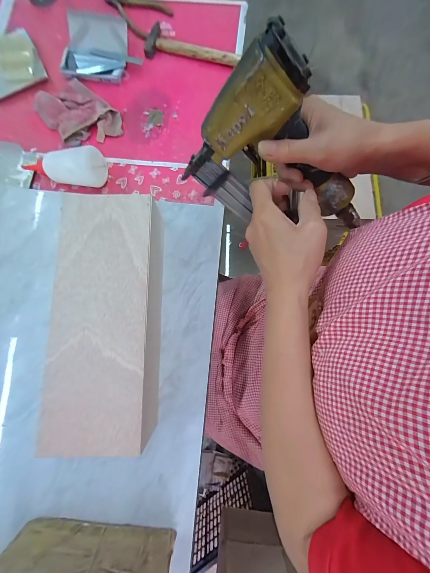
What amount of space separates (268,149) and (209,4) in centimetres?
58.4

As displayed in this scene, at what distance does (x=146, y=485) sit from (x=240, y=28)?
91.8cm

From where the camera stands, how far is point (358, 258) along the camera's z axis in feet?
0.707

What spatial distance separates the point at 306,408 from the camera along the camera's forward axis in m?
0.212

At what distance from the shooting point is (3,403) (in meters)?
0.379

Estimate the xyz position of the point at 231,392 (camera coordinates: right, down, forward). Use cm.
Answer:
(3.2, 20.4, 45.3)

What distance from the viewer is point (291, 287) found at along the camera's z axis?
0.227m

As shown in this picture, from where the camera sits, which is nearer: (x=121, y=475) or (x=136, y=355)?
(x=136, y=355)

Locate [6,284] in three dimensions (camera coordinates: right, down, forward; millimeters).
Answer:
(-357, -3, 405)

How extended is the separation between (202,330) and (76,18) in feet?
2.200

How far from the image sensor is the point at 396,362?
0.520 ft

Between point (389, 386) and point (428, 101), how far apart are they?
6.861 ft

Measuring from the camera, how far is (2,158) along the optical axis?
46.3 cm

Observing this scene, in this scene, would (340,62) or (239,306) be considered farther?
(340,62)

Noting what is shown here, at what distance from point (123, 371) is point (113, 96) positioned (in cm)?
54.3

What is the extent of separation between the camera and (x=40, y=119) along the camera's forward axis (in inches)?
19.17

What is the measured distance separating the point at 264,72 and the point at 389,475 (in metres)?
0.301

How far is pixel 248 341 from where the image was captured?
0.449 meters

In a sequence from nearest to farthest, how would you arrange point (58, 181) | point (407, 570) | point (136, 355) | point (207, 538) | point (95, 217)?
point (407, 570), point (136, 355), point (95, 217), point (58, 181), point (207, 538)

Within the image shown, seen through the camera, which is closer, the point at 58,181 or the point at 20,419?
the point at 20,419

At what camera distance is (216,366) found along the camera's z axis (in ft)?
1.640

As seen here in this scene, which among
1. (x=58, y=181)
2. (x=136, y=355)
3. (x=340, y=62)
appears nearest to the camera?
(x=136, y=355)

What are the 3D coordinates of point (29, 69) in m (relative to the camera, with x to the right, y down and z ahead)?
(-0.384, -0.450, 0.489)
